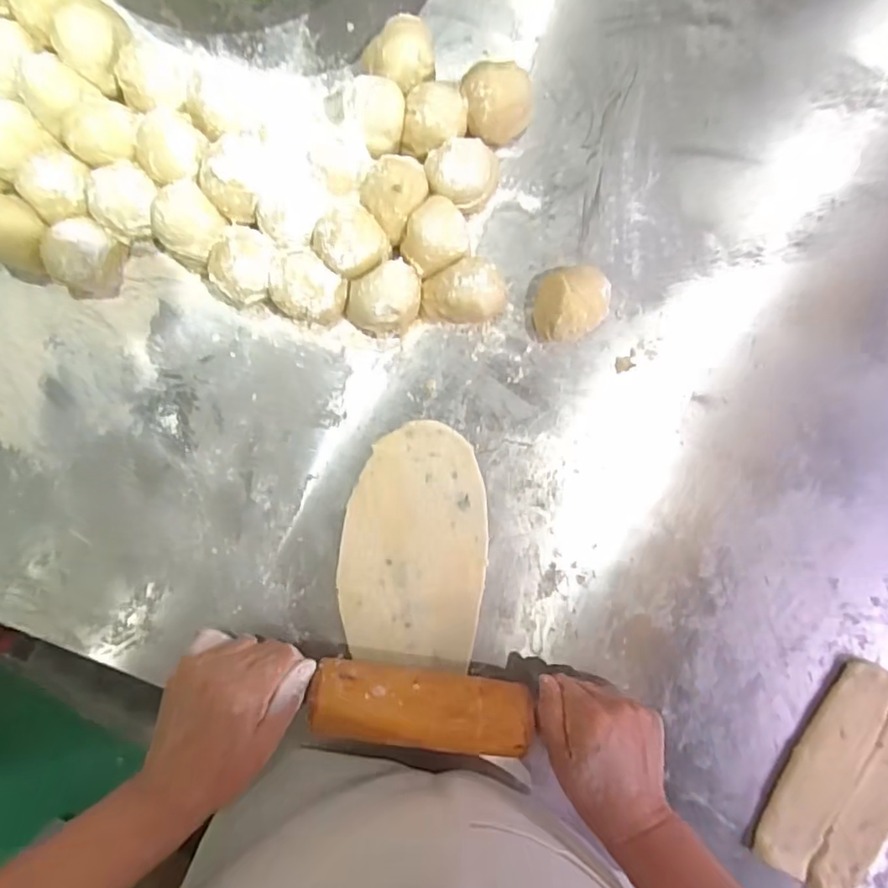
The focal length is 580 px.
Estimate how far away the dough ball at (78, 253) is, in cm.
43.5
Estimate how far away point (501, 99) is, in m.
0.418
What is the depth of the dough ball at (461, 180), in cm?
44.7
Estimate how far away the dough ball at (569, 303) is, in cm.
46.0
